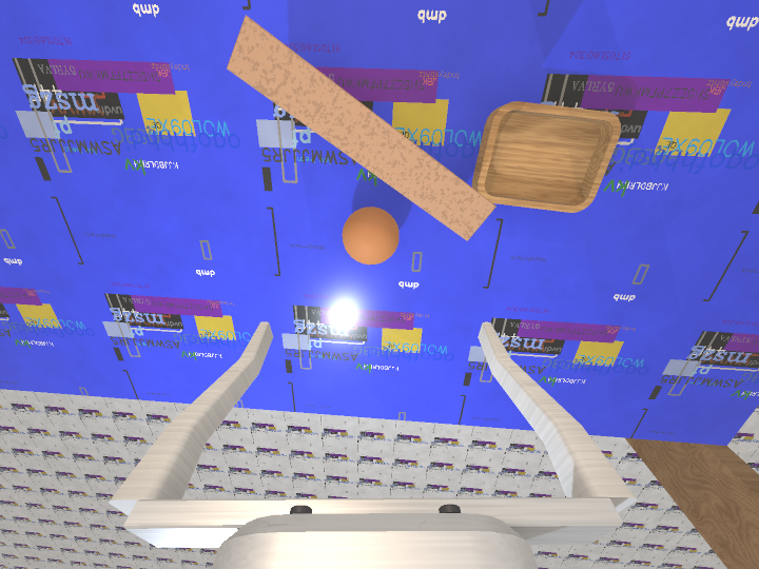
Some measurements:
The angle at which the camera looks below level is 65°.
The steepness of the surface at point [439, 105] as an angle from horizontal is 0°.
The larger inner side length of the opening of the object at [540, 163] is 11.2 centimetres.
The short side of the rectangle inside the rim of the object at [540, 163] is 8.3 centimetres.
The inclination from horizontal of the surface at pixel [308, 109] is 0°.
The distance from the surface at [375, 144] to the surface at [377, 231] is 10.7 centimetres.
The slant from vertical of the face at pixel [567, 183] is 90°.
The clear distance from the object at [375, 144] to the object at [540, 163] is 1.0 centimetres.
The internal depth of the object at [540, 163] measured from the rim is 2.1 centimetres.
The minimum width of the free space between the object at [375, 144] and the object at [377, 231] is 3.5 centimetres.
